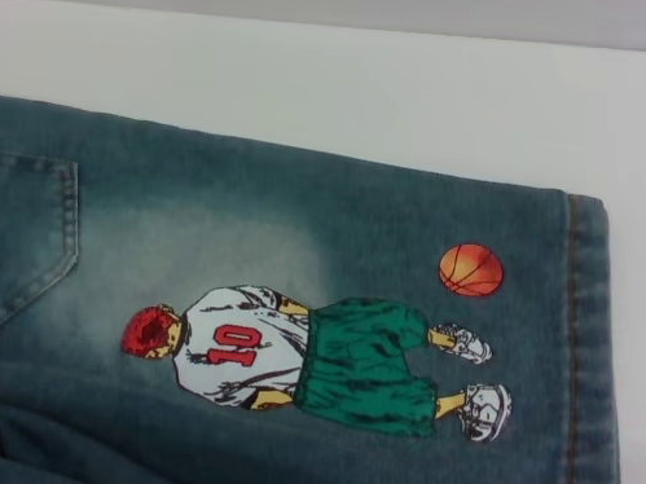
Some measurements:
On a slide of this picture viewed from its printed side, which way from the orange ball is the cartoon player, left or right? left
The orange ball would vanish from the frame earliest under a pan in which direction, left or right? left
